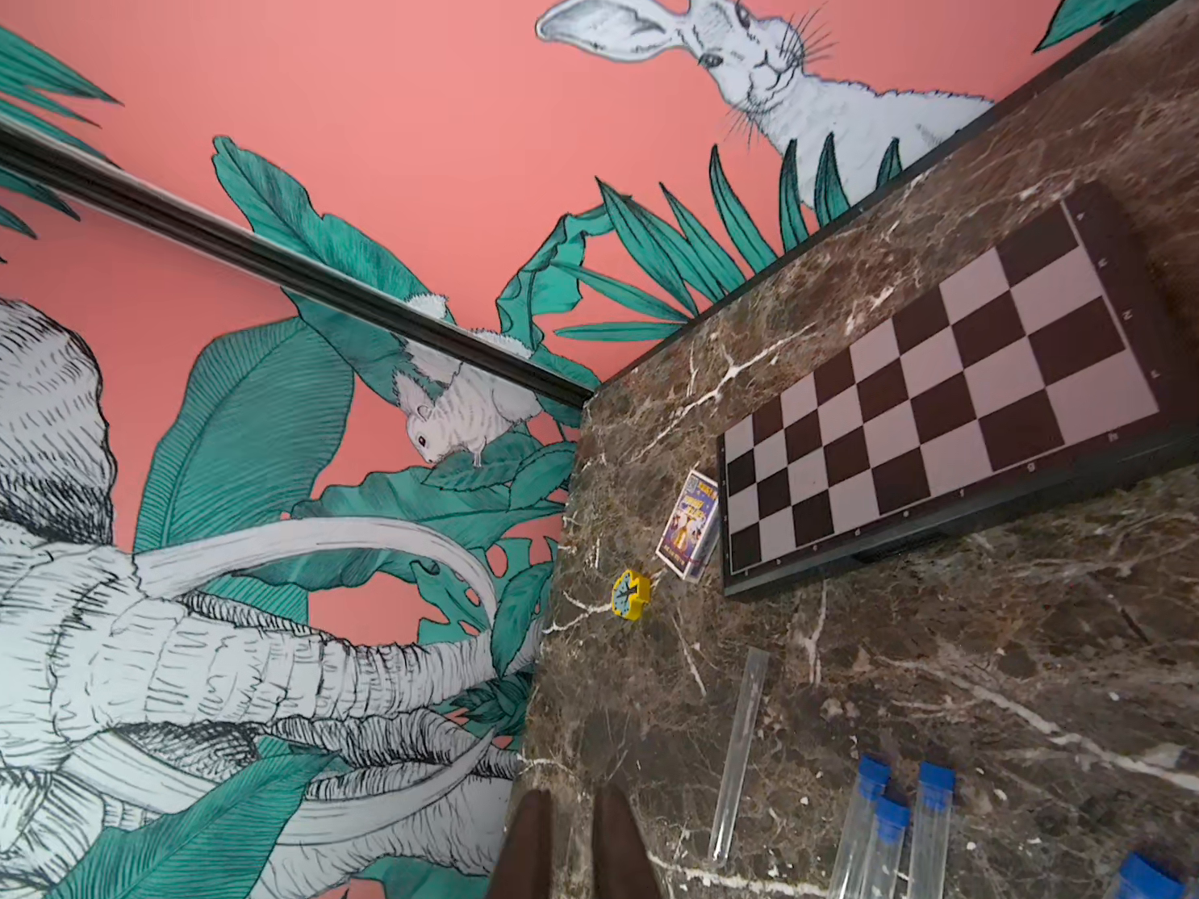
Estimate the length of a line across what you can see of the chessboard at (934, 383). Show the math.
Real size ≈ 14.4 cm
Endpoints: (907, 302), (983, 526)
Apparent size = √((983 - 907)² + (526 - 302)²) = 237 px
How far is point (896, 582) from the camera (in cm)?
34.3
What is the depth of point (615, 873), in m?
0.069
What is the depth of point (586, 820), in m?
0.569
